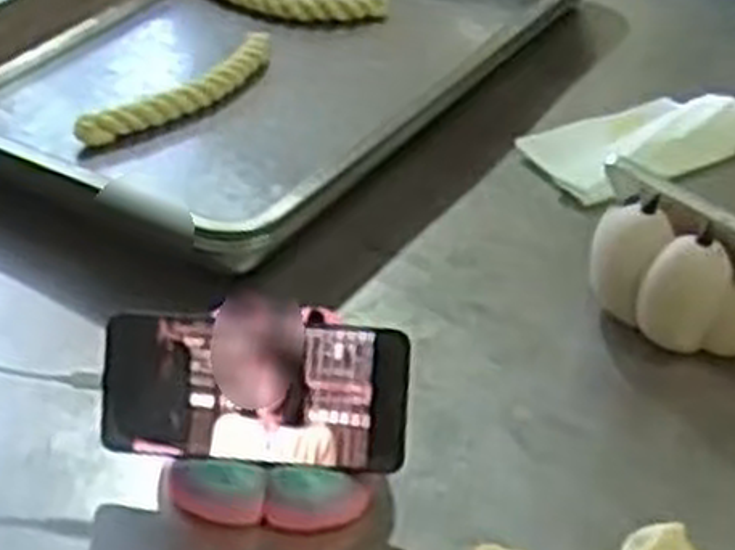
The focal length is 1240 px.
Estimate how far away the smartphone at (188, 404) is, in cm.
67.8
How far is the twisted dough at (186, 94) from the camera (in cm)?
104.8
